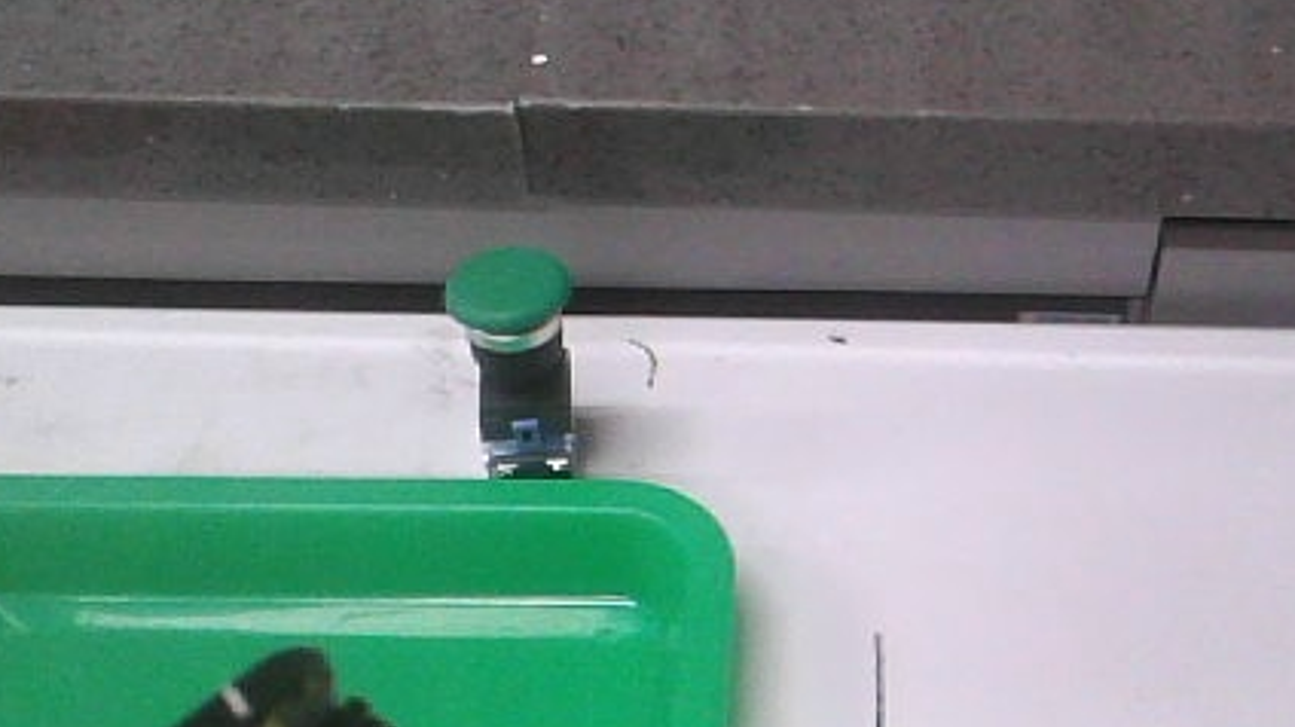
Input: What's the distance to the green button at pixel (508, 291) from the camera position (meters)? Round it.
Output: 0.46 m
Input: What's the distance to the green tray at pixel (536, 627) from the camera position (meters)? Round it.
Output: 0.45 m
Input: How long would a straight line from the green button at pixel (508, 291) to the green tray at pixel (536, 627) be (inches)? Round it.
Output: 4 in
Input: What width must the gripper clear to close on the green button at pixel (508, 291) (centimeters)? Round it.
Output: 4 cm
